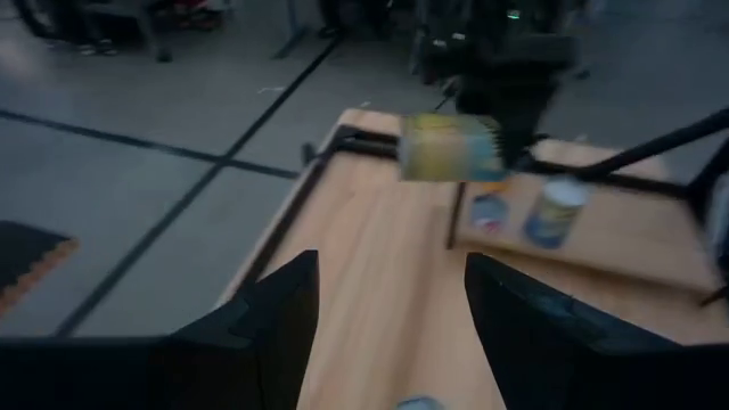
From the viewpoint of this photo, the spot at column 248, row 91 is nine feet away.
Looking through the camera, the spot at column 73, row 320 is about five feet away.
In camera coordinates, the spot at column 644, row 117 has a depth of eight feet.
The distance between the lens and the spot at column 65, row 34 is eleven feet.
Of the spot at column 147, row 104 and the spot at column 666, row 221, the camera is closer to the spot at column 666, row 221.
